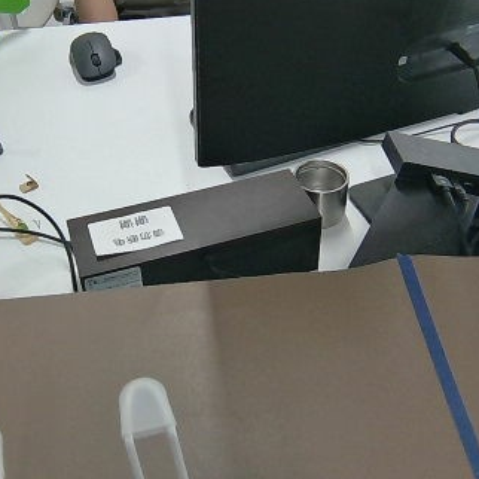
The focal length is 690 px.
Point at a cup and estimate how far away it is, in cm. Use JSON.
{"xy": [325, 180], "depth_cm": 72.5}
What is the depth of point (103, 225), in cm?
64.1
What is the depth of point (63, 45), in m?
1.067
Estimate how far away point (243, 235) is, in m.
0.619
